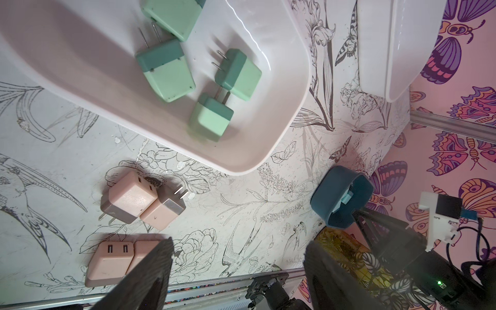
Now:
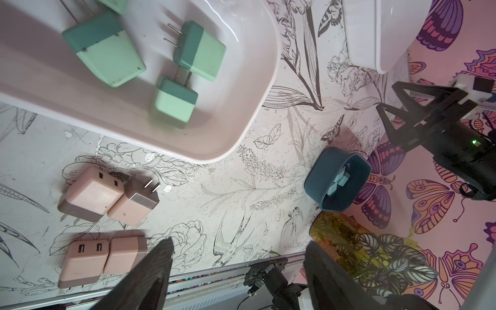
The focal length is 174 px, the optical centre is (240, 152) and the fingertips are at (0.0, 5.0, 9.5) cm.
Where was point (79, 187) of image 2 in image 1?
[122, 189]
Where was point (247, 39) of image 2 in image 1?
[280, 66]
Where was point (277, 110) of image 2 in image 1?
[294, 128]
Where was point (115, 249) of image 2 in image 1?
[139, 252]
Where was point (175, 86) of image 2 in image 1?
[216, 104]
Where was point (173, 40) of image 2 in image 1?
[218, 63]
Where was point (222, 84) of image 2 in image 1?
[252, 103]
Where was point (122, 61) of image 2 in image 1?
[179, 81]
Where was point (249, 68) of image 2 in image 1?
[277, 90]
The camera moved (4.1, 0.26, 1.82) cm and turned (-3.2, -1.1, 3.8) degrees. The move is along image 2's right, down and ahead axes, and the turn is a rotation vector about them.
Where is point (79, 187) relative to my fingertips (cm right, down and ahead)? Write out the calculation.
In image 1: (122, 189)
Lens distortion: small
With the camera's turn undone = (122, 189) rotated by (3.2, 1.1, -3.8) degrees = (130, 186)
Shift in x = 130 - 79 = 51 px
Pixels from centre = 130 - 240 = -110 px
Depth = (focal length * move right - pixels from centre * move ahead) / shift = (174 * 4.1 - (-110) * 1.82) / 51 = (713.4 - (-200.2)) / 51 = 913.6 / 51 = 17.9 cm
Right of the camera: about -16.5 cm
Down from the camera: about 3.4 cm
Offset = (right, down, depth) - fingertips = (-16.5, 3.4, 17.9) - (0.0, 5.0, 9.5) = (-16.5, -1.6, 8.4) cm
Would the fingertips close on that exact spot? no
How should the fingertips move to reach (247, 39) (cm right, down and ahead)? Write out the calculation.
In image 1: (280, 66)
Lens distortion: small
With the camera's turn undone = (280, 66) rotated by (3.2, 1.1, -3.8) degrees = (278, 50)
Shift in x = 278 - 247 = 31 px
Pixels from centre = 278 - 240 = 38 px
Depth = (focal length * move right - pixels from centre * move ahead) / shift = (174 * 4.1 - 38 * 1.82) / 31 = (713.4 - 69.16) / 31 = 644.24 / 31 = 20.8 cm
Right of the camera: about 0.9 cm
Down from the camera: about -12.6 cm
Offset = (right, down, depth) - fingertips = (0.9, -12.6, 20.8) - (0.0, 5.0, 9.5) = (0.9, -17.6, 11.3) cm
Would the fingertips close on that exact spot? no
